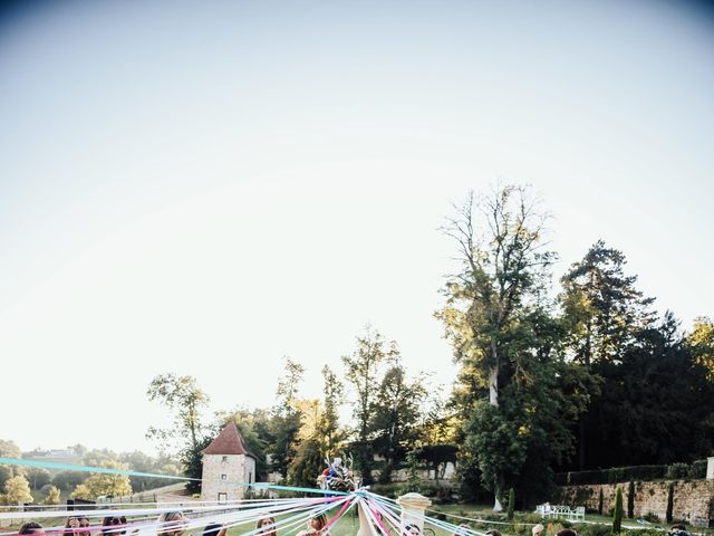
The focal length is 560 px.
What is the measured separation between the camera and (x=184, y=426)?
47156mm

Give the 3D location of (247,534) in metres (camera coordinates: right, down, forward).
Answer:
(-1.02, 2.47, 5.23)

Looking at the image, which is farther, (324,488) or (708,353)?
(708,353)

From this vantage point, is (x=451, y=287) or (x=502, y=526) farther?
(x=451, y=287)

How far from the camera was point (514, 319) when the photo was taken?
93.9 ft

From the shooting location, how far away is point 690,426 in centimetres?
3419

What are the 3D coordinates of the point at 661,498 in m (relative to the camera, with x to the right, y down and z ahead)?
(12.63, 9.57, 23.41)

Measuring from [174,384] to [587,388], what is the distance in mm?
32114

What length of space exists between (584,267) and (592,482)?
54.5ft

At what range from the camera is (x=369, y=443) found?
39.9m

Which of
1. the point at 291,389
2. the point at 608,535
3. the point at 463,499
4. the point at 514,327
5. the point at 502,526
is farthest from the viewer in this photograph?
the point at 291,389

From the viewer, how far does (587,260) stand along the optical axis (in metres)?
41.1

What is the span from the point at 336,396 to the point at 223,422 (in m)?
17.1

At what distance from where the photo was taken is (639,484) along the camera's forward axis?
2503 centimetres

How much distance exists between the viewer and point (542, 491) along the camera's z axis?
29109mm

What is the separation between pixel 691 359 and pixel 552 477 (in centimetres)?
1344

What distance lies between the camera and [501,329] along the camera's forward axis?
2809 cm

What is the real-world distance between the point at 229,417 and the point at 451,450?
21.9 metres

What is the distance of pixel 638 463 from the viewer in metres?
34.8

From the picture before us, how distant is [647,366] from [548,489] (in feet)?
39.1

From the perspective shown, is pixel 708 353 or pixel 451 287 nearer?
pixel 451 287

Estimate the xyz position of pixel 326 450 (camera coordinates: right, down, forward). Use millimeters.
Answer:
(-1968, 11699, 36125)

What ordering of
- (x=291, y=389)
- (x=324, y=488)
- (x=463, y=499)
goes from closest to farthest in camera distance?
(x=324, y=488)
(x=463, y=499)
(x=291, y=389)
